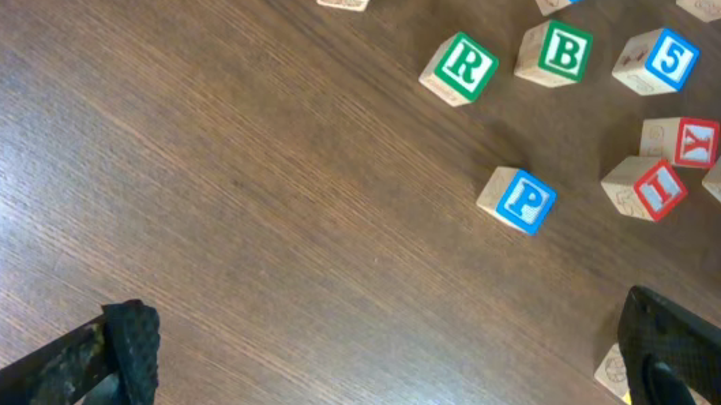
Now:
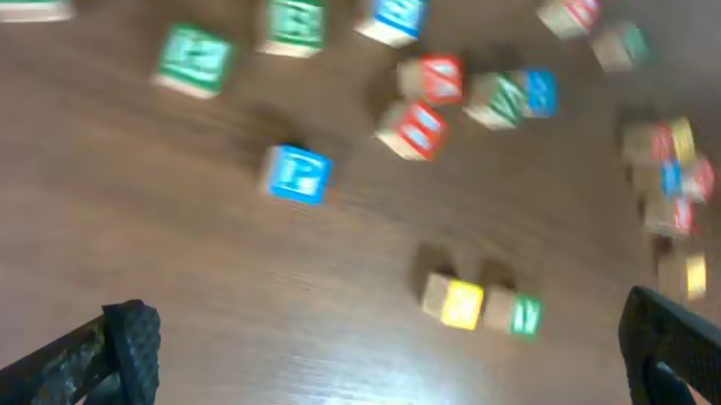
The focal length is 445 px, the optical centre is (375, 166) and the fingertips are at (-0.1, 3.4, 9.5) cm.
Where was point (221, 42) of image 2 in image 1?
[489, 58]
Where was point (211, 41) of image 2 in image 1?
[483, 55]
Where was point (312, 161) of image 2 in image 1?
[539, 191]
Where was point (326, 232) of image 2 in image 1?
[524, 265]
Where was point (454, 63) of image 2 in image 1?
[716, 131]
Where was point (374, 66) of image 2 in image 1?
[619, 113]
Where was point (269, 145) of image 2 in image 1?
[498, 164]
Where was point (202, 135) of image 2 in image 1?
[443, 139]
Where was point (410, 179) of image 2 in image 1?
[621, 235]
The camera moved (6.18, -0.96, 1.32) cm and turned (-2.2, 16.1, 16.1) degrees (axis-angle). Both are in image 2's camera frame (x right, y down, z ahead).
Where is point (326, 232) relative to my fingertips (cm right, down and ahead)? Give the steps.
Match in image 1: (524, 265)
Lens distortion: small
Without the rotation = (524, 265) rotated by (2.2, -16.1, -16.1) degrees = (412, 217)
Shift in x = 412 - 326 = 86 px
Pixels from centre = 412 - 375 = 37 px
Depth = (focal length · move right - pixels from centre · move ahead) / shift = (445 · 6.18 - 37 · 1.32) / 86 = (2750.1 - 48.84) / 86 = 2701.26 / 86 = 31.4 cm
Right of the camera = (x - centre x) · depth / focal length = (326 - 375) · 31.4 / 445 = -3.5 cm
Down from the camera = (y - centre y) · depth / focal length = (232 - 166) · 31.4 / 445 = 4.7 cm
From the fingertips = (right, down, depth) - fingertips = (-3.5, 4.7, 31.4) - (-0.1, 3.4, 9.5) = (-3.4, 1.3, 21.9) cm
Between the fingers? no
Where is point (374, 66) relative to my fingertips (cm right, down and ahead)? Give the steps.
Match in image 1: (619, 113)
Lens distortion: small
Without the rotation = (619, 113) rotated by (2.2, -16.1, -16.1) degrees = (454, 58)
Shift in x = 454 - 374 = 80 px
Pixels from centre = 454 - 375 = 79 px
Depth = (focal length · move right - pixels from centre · move ahead) / shift = (445 · 6.18 - 79 · 1.32) / 80 = (2750.1 - 104.28) / 80 = 2645.82 / 80 = 33.1 cm
Right of the camera = (x - centre x) · depth / focal length = (374 - 375) · 33.1 / 445 = -0.1 cm
Down from the camera = (y - centre y) · depth / focal length = (66 - 166) · 33.1 / 445 = -7.4 cm
From the fingertips = (right, down, depth) - fingertips = (-0.1, -7.4, 33.1) - (-0.1, 3.4, 9.5) = (0.0, -10.8, 23.6) cm
Between the fingers? no
